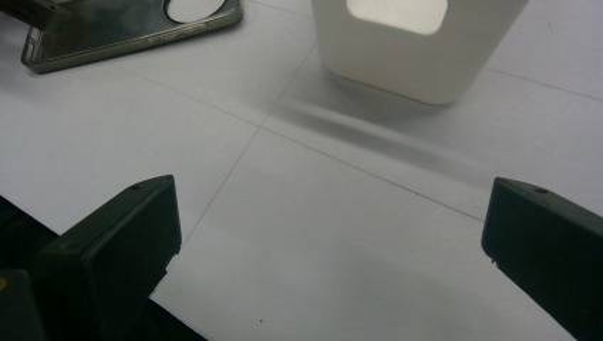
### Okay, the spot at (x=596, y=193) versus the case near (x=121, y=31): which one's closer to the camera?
That's the spot at (x=596, y=193).

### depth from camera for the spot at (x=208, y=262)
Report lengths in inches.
The camera is 6.3 in from the spot at (x=208, y=262).

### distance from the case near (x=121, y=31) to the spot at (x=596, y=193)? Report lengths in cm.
Around 31.7 cm, point to point.

